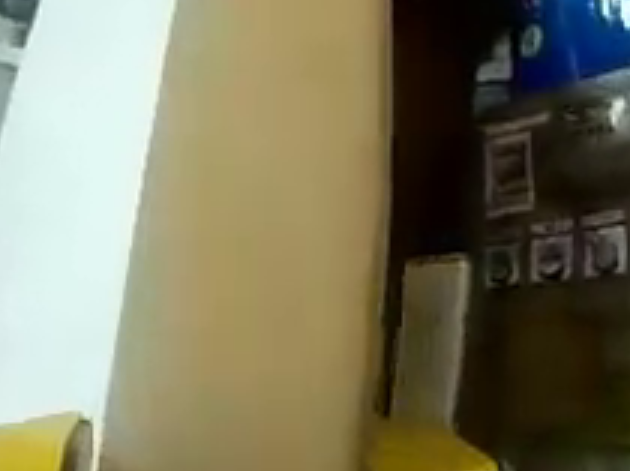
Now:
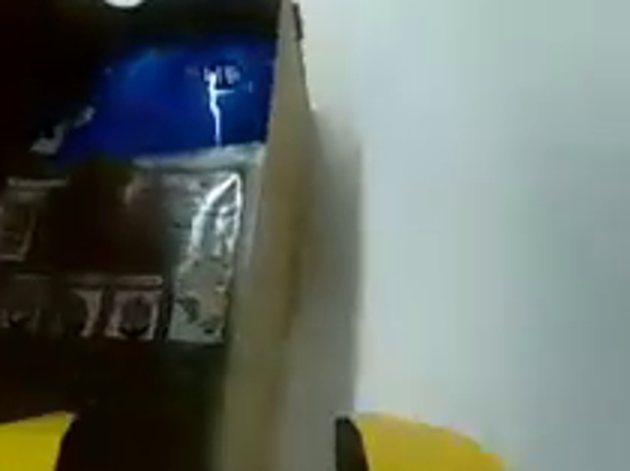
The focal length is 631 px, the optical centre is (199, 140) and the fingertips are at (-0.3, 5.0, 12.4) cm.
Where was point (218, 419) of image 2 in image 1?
out of view
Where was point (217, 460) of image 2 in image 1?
out of view
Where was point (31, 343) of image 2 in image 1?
[568, 291]
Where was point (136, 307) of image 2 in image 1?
out of view
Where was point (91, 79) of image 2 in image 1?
out of view
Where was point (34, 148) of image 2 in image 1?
[480, 78]
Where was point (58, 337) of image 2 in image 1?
[594, 280]
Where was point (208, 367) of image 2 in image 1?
out of view
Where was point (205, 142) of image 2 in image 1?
out of view
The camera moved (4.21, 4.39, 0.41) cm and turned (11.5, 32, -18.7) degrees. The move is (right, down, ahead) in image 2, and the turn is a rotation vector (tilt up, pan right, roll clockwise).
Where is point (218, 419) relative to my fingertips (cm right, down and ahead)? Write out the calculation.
In image 1: out of view, so can't triangulate
Depth by eye ≈ 16.3 cm
Right of the camera ≈ 0.5 cm
Down from the camera ≈ 7.8 cm
Offset = (right, down, depth) − fingertips = (0.5, 7.8, 16.3) − (-0.3, 5.0, 12.4) = (0.8, 2.8, 3.9) cm
Would the fingertips close on that exact spot? no
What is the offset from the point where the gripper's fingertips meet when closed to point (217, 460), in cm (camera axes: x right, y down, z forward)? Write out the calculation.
In image 1: out of view, so can't triangulate
Depth by eye ≈ 15.5 cm
Right of the camera ≈ 0.5 cm
Down from the camera ≈ 8.6 cm
Offset = (right, down, depth) − fingertips = (0.5, 8.6, 15.5) − (-0.3, 5.0, 12.4) = (0.8, 3.6, 3.1) cm
Would the fingertips close on that exact spot? no
